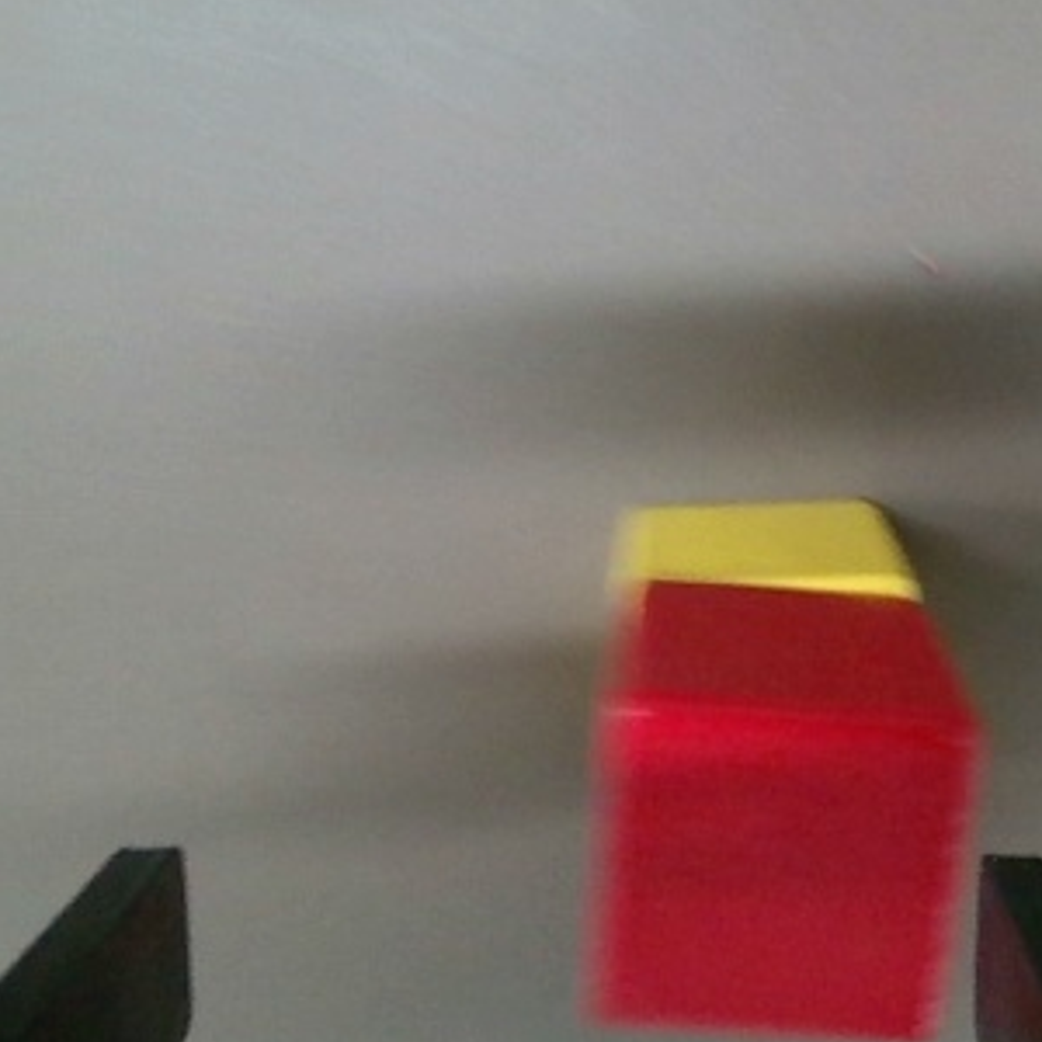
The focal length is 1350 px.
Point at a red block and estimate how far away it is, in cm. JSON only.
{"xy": [786, 734], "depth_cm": 17.4}
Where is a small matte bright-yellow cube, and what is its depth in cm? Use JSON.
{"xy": [786, 543], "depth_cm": 24.8}
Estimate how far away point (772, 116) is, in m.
0.26
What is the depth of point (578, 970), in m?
0.29
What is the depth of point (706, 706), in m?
0.18
